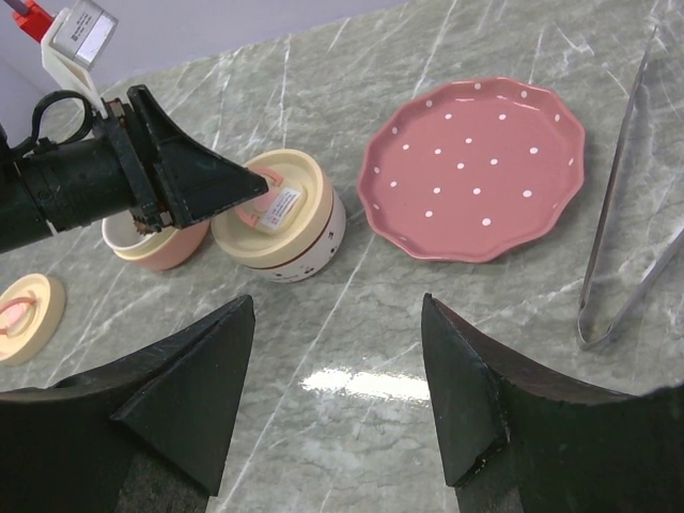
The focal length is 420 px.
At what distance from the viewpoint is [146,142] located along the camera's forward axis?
296 millimetres

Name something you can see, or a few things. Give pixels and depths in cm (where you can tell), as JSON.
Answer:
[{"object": "dark red band", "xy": [314, 242]}, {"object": "pink emblem", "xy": [27, 315], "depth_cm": 51.7}]

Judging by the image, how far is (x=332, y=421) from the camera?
337mm

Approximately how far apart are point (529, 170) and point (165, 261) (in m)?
0.379

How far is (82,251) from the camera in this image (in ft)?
1.847

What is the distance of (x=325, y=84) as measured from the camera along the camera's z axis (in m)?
0.522

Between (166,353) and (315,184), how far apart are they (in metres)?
0.289

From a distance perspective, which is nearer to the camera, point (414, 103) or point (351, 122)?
point (414, 103)

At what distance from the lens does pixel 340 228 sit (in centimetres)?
39.9

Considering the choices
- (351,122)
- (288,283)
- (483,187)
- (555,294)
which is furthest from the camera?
(351,122)

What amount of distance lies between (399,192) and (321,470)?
0.812 ft

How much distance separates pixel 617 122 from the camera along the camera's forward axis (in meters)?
0.357

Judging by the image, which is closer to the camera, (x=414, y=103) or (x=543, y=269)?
(x=543, y=269)

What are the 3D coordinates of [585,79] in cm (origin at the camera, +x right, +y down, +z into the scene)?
(21.9, -16.2, 38.7)

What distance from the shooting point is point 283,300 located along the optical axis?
0.406 meters

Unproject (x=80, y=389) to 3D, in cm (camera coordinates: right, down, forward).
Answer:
(-4.4, 2.2, 6.8)

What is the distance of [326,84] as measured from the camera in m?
0.522

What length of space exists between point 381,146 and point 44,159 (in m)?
0.280
